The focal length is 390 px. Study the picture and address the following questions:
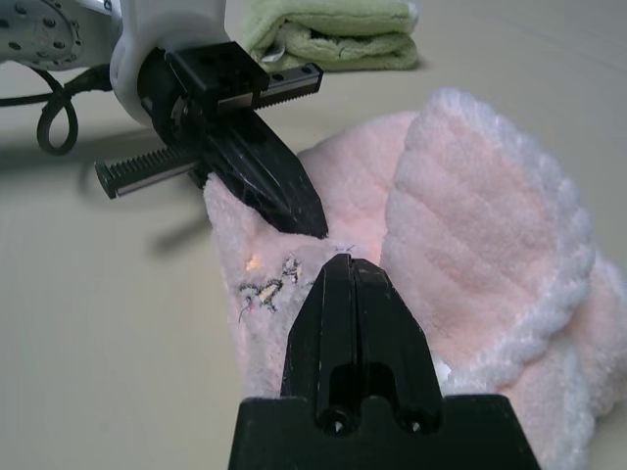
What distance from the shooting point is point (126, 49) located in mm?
190

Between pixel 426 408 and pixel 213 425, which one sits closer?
pixel 426 408

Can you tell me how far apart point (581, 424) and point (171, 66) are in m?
0.21

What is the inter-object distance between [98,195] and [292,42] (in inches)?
9.29

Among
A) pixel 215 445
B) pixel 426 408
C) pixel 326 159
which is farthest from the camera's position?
pixel 326 159

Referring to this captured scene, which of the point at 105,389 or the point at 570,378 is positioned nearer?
the point at 570,378

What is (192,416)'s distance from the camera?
0.488 feet

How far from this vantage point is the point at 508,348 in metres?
0.11

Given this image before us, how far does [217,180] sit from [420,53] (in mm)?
324

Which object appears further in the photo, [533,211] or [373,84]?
[373,84]

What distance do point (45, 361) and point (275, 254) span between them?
0.11m

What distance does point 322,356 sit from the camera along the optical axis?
8.0 centimetres

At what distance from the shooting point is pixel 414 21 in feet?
1.19

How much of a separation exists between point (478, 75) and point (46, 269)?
391mm

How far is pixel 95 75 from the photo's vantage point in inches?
8.89

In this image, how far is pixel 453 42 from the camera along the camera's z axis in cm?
44.2

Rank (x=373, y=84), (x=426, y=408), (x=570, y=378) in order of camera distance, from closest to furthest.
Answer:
(x=426, y=408) < (x=570, y=378) < (x=373, y=84)

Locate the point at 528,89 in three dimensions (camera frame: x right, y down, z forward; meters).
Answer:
(0.203, -0.135, 0.355)

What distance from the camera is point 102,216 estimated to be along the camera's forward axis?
0.23 m

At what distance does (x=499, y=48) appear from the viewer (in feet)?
1.41

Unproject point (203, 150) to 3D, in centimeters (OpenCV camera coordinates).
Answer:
(-5.3, -4.3, 19.6)

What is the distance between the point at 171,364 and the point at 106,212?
0.12 meters

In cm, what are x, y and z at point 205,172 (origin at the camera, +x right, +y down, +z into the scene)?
(-5.4, -3.3, 20.4)
